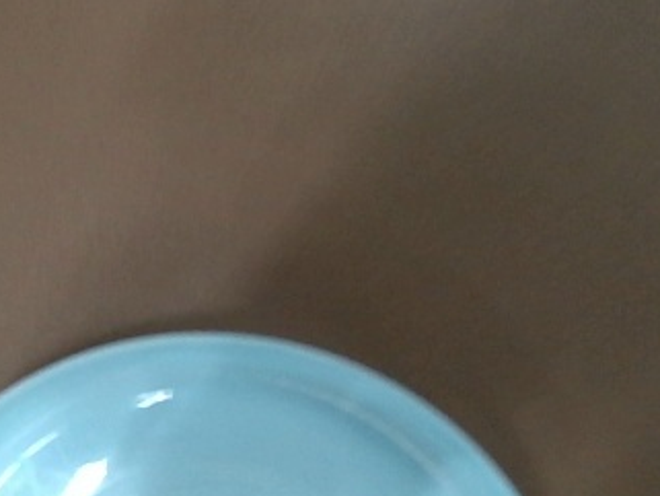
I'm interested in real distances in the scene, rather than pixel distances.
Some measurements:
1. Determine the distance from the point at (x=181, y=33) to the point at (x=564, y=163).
10.4 centimetres.
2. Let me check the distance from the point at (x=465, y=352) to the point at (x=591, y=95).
7.3 centimetres.
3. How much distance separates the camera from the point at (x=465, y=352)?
21.4 centimetres.
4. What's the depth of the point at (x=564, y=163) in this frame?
21.7 centimetres.
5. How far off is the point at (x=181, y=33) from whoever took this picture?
20.9 centimetres.
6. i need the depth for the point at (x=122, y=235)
20.6 centimetres.
